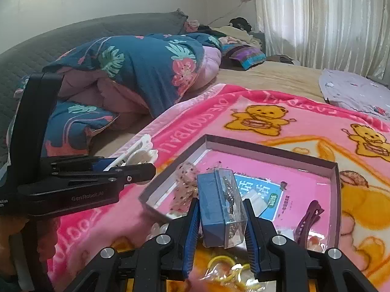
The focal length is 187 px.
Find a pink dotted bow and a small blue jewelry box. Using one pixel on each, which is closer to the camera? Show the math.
Pink dotted bow: pixel (184, 183), depth ≈ 31.5 cm
Small blue jewelry box: pixel (219, 212), depth ≈ 9.9 cm
Comparison: 9.9 < 31.5
Closer to the camera: small blue jewelry box
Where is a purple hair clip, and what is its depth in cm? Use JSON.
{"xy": [309, 215], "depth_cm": 24.9}
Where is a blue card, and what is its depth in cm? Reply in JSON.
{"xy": [263, 193], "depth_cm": 31.5}
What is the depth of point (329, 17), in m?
1.600
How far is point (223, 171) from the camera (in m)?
0.121
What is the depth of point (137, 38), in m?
0.476
